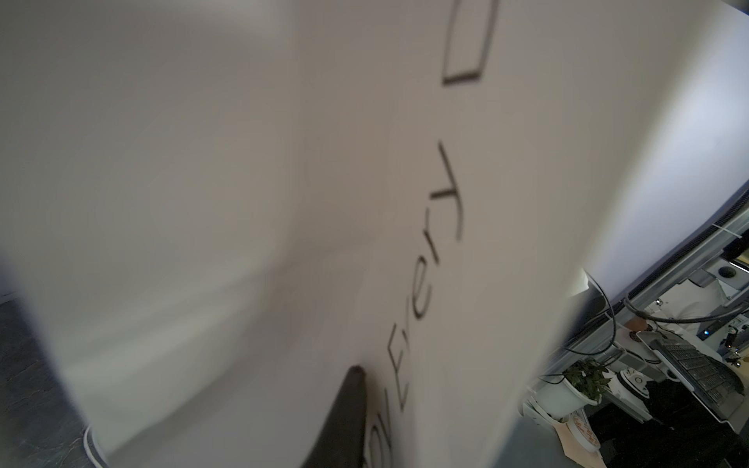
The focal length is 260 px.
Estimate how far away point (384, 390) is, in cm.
8.0
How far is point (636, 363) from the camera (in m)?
0.691
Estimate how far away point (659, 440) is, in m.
1.404
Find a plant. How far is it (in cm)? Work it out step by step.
Position in the image: (583, 374)
Edges: (578, 389), (601, 366)
Size in pixels = √((601 − 578)² + (389 − 366)²) = 33 px
Actual size ≈ 9.0 cm
Depth = focal length × actual size ÷ size in pixels = 260 × 9.0 ÷ 33 = 70.9 cm
